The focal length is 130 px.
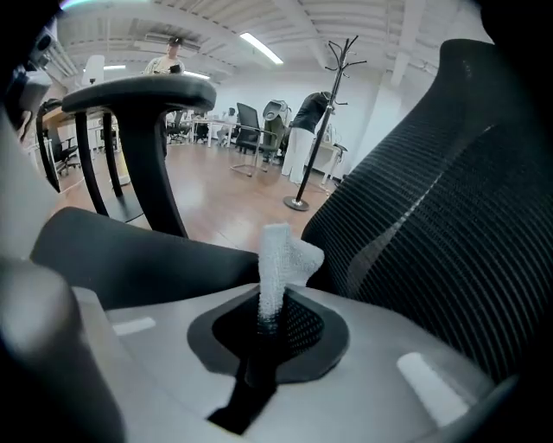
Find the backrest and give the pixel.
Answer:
[431,215]

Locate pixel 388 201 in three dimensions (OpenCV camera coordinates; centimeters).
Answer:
(7.9, -1.2, 7.4)

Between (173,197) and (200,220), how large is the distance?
82.1 cm

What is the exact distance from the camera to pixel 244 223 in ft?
3.173

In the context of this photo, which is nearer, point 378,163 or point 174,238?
point 378,163

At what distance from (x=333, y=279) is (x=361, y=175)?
95 millimetres

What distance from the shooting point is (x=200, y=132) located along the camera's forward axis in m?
3.367

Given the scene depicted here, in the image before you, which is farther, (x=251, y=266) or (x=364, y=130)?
(x=364, y=130)

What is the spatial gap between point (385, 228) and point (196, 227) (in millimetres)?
948

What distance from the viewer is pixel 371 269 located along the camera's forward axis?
0.077m

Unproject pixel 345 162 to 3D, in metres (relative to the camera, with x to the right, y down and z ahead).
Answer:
(1.657, -1.321, 2.709)

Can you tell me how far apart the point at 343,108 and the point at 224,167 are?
9.468ft

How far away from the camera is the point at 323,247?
125 mm

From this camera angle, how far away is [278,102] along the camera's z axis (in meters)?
1.895

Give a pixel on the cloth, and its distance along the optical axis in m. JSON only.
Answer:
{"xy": [281, 259], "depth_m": 0.092}

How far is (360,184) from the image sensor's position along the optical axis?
0.095 metres

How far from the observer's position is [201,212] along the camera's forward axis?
94.3 cm

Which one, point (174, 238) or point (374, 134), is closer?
point (174, 238)

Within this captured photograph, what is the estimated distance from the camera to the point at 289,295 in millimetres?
81
